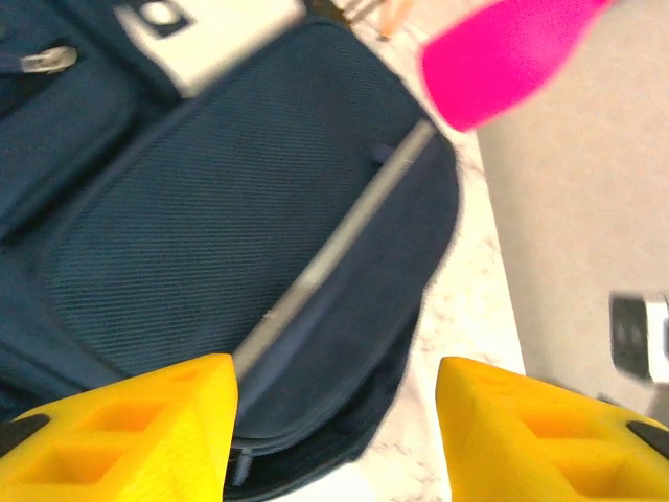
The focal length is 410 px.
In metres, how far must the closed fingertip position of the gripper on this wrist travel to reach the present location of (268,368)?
0.119

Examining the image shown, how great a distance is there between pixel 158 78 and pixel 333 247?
12.6 cm

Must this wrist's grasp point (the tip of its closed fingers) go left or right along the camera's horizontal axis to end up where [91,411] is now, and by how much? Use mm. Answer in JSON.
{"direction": "left", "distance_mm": 40}

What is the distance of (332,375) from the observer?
0.732 feet

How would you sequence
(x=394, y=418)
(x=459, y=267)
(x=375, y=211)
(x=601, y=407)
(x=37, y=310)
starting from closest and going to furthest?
(x=601, y=407) < (x=37, y=310) < (x=375, y=211) < (x=394, y=418) < (x=459, y=267)

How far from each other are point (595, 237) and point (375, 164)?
51.4cm

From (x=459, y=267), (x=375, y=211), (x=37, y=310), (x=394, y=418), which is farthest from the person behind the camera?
(x=459, y=267)

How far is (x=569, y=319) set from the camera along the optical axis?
0.634 metres

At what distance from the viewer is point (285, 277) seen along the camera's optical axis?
0.219m

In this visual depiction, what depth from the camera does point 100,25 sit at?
0.198 meters

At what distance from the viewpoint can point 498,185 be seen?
0.731m

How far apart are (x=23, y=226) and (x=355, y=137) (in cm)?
17.7

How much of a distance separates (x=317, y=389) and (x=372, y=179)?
12.7 centimetres

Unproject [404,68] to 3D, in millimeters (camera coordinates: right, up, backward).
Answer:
(102, 261, -588)

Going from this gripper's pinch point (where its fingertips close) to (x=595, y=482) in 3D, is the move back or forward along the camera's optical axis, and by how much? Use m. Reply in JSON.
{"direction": "back", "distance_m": 0.035}

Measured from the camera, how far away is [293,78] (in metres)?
0.237

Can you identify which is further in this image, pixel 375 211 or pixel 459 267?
pixel 459 267

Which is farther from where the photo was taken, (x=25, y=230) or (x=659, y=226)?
(x=659, y=226)

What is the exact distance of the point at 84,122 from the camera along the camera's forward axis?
188 millimetres

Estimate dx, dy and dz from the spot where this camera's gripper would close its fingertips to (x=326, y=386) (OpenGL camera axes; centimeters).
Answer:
(-0.4, -4.5, -12.6)

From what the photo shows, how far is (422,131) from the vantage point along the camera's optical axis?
276 mm

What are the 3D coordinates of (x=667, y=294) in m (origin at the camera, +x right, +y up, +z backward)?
(0.450, -0.061, -0.545)

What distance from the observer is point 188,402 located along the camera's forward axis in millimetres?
69

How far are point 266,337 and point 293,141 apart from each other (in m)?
0.108

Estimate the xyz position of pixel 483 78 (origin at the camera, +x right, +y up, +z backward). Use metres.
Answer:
(0.115, 0.130, -0.311)

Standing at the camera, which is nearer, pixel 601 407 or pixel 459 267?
pixel 601 407

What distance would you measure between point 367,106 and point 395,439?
320mm
